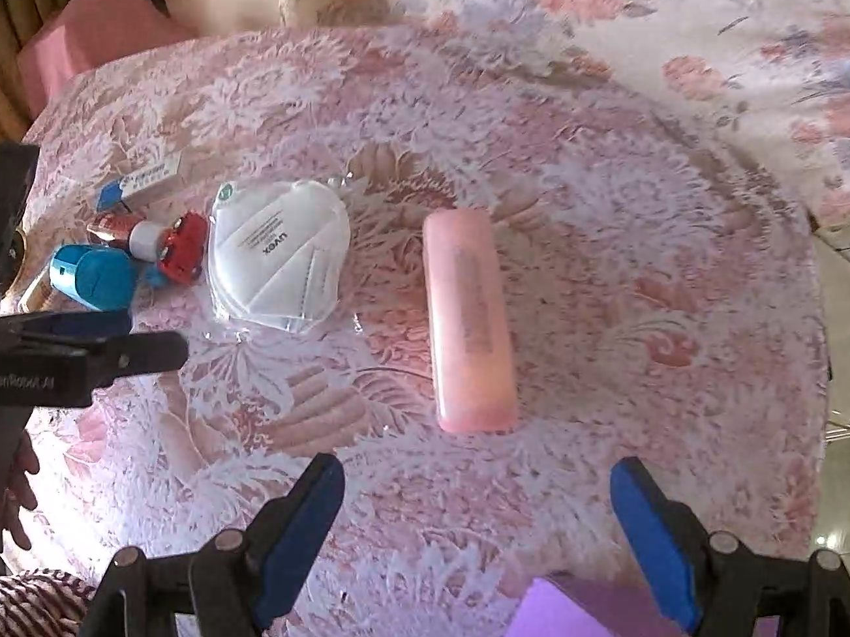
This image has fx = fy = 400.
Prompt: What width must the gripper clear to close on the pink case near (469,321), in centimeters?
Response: 4.3cm

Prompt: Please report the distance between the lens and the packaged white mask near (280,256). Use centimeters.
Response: 22.0cm

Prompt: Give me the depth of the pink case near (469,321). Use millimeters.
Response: 222mm

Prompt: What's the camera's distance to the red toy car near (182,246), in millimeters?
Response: 218mm

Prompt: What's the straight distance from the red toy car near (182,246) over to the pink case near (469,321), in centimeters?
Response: 20.9cm

